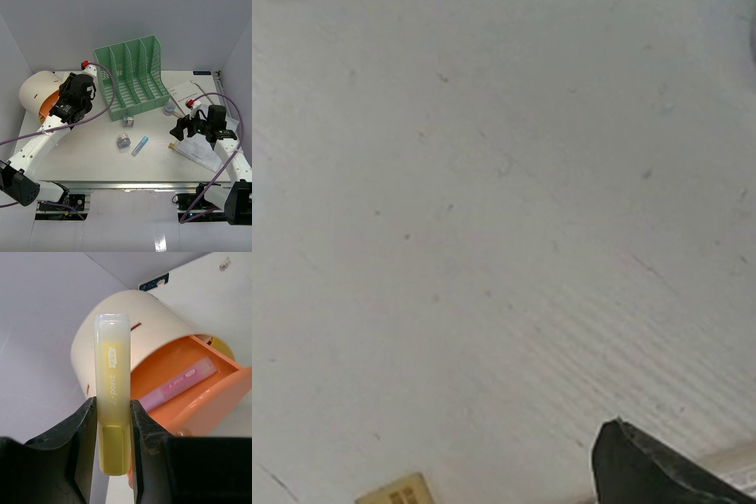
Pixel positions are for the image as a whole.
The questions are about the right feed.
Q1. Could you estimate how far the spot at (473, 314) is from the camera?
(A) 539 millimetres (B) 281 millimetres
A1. (B)

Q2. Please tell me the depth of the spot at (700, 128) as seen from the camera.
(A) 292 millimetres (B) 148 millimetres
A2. (A)

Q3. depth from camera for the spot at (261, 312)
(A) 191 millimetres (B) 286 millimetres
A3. (B)

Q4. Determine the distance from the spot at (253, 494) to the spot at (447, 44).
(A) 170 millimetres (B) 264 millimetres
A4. (A)

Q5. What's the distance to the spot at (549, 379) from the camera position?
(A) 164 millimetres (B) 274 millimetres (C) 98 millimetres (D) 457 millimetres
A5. (B)

